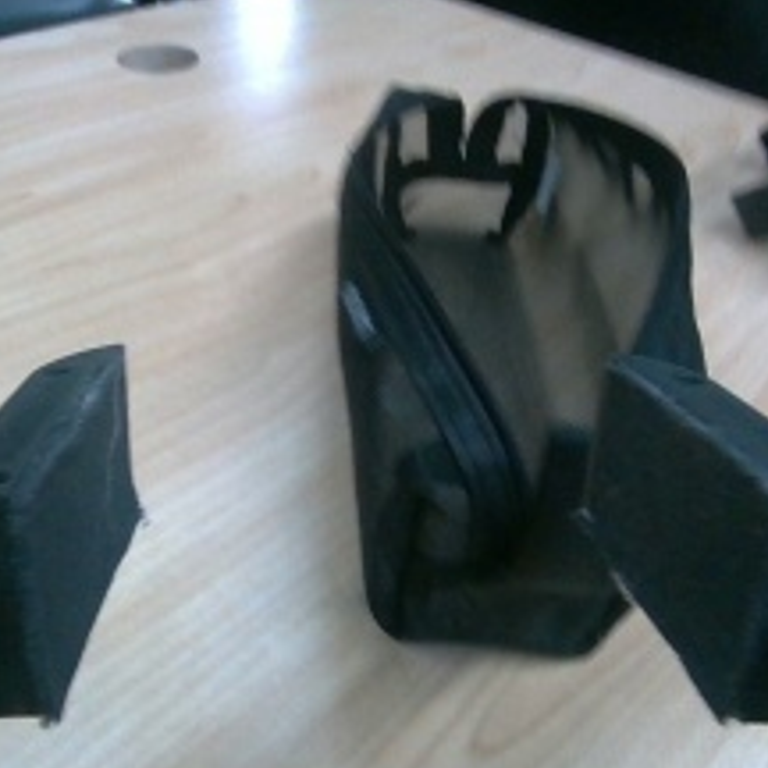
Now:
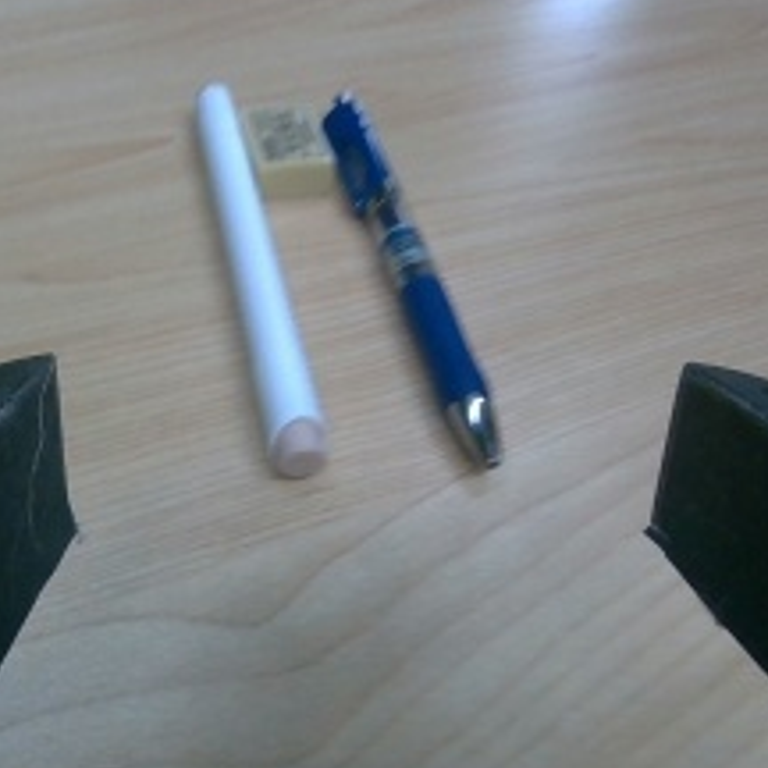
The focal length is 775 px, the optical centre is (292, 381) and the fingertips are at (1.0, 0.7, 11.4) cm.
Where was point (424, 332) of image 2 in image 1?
out of view
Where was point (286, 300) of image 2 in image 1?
out of view
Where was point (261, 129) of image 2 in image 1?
out of view
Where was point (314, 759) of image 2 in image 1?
out of view
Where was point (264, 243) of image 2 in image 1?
out of view
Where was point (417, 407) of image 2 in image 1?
out of view
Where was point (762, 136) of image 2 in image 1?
[156, 244]
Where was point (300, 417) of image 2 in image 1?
out of view
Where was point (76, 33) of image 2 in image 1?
out of view
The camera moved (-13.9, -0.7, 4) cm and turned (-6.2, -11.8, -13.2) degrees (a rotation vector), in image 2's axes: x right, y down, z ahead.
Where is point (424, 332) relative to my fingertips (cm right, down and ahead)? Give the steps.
Match in image 1: out of view, so can't triangulate
Estimated depth ≈ 18.6 cm
Right of the camera = (x - centre x) * depth / focal length = (424 - 292) * 18.6 / 775 = 3.2 cm
Down from the camera = (y - centre y) * depth / focal length = (332 - 381) * 18.6 / 775 = -1.2 cm
Offset = (right, down, depth) - fingertips = (3.2, -1.2, 18.6) - (1.0, 0.7, 11.4) = (2.2, -1.9, 7.2) cm
Would closing now pinch that exact spot? no
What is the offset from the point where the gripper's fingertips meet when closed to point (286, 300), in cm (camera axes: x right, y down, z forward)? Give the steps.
Match in image 1: out of view, so can't triangulate
Estimated depth ≈ 18.7 cm
Right of the camera = (x - centre x) * depth / focal length = (286 - 292) * 18.7 / 775 = -0.1 cm
Down from the camera = (y - centre y) * depth / focal length = (300 - 381) * 18.7 / 775 = -2.0 cm
Offset = (right, down, depth) - fingertips = (-0.1, -2.0, 18.7) - (1.0, 0.7, 11.4) = (-1.1, -2.7, 7.3) cm
Would closing now pinch that exact spot? no
